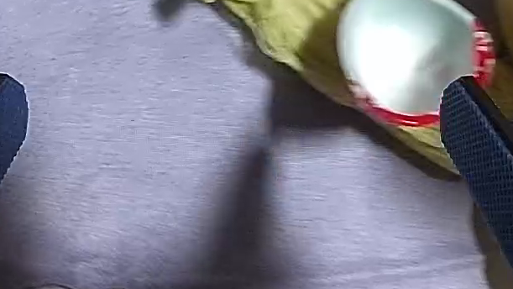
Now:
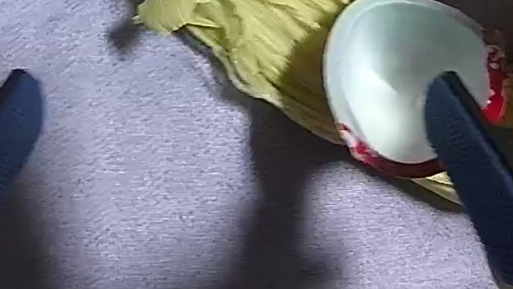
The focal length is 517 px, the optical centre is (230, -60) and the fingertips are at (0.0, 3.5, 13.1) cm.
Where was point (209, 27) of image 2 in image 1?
[243, 1]
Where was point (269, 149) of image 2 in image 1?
[287, 108]
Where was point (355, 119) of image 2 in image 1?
[363, 87]
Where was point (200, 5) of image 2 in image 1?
out of view
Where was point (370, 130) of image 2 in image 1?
[376, 97]
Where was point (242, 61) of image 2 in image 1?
[270, 32]
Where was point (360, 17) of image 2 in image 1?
[369, 2]
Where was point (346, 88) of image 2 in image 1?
[356, 61]
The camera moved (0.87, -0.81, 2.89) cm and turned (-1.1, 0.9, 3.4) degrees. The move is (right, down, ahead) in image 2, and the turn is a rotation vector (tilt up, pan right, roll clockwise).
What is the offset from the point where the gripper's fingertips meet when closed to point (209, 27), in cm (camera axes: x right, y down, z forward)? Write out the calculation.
Same point in image 1: (243, 1)
Lens distortion: small
With the camera's turn undone = (243, 1) rotated by (1.1, -0.9, -3.4) degrees = (238, -10)
Parallax in y = -10 - 27 = -37 px
Pixels from centre = -10 - (-60) = 50 px
Depth = (focal length * move down - pixels from centre * move ahead) / parallax = (517 * (-0.81) - 50 * 2.89) / (-37) = (-418.77 - 144.5) / (-37) = -563.27 / (-37) = 15.2 cm
Right of the camera = (x - centre x) * depth / focal length = (209 - 230) * 15.2 / 517 = -0.6 cm
Down from the camera = (y - centre y) * depth / focal length = (27 - (-60)) * 15.2 / 517 = 2.6 cm
From the fingertips = (right, down, depth) - fingertips = (-0.6, 2.6, 15.2) - (0.0, 3.5, 13.1) = (-0.6, -0.9, 2.1) cm
Would the fingertips close on that exact spot? no
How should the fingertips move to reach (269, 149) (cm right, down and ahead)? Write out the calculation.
Same point in image 1: (287, 108)
Lens distortion: large, but it mostly cancels out here
With the camera's turn undone = (287, 108) rotated by (1.1, -0.9, -3.4) degrees = (288, 93)
Parallax in y = 93 - 149 = -56 px
Pixels from centre = 93 - (-60) = 153 px
Depth = (focal length * move down - pixels from centre * move ahead) / parallax = (517 * (-0.81) - 153 * 2.89) / (-56) = (-418.77 - 442.17) / (-56) = -860.94 / (-56) = 15.4 cm
Right of the camera: about 1.2 cm
Down from the camera: about 6.6 cm
From the fingertips = (right, down, depth) - fingertips = (1.2, 6.6, 15.4) - (0.0, 3.5, 13.1) = (1.2, 3.1, 2.3) cm
Would the fingertips close on that exact spot? no
